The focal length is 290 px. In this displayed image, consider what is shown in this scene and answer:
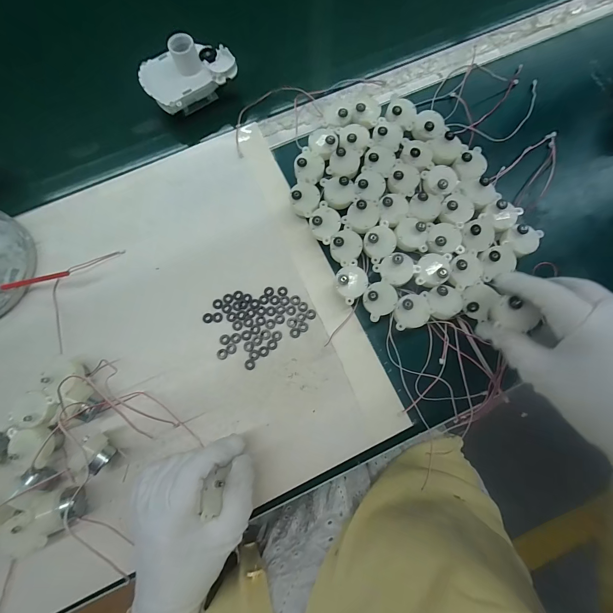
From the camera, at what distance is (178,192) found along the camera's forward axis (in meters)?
0.323

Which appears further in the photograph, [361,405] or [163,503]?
[361,405]

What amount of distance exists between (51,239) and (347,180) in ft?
1.086

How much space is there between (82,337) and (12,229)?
0.154 meters

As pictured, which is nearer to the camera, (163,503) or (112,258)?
(163,503)

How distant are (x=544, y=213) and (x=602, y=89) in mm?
190

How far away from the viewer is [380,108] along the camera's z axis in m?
0.318

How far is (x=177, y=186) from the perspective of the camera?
324 mm

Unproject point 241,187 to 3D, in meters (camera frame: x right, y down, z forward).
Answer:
(-0.075, -0.137, 0.328)

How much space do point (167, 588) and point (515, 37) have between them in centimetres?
68.6

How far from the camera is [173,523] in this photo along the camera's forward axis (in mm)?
209

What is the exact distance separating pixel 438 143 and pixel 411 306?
0.608 feet

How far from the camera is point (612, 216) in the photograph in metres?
0.325

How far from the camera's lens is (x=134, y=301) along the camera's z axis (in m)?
0.307

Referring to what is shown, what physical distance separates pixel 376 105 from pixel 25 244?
0.418 meters

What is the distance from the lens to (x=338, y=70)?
80.2 cm

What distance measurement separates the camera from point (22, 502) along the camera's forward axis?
0.768 feet

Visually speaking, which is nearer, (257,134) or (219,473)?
(219,473)

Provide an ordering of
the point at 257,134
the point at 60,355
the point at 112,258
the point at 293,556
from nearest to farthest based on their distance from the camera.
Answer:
the point at 293,556 → the point at 60,355 → the point at 112,258 → the point at 257,134

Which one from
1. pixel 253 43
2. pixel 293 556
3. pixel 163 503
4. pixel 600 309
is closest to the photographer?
pixel 600 309

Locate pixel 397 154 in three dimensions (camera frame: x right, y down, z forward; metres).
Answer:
(0.098, -0.164, 0.308)

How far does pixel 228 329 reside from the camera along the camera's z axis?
296 millimetres

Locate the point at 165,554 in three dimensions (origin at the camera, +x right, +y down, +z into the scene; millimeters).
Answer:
(-104, 183, 211)
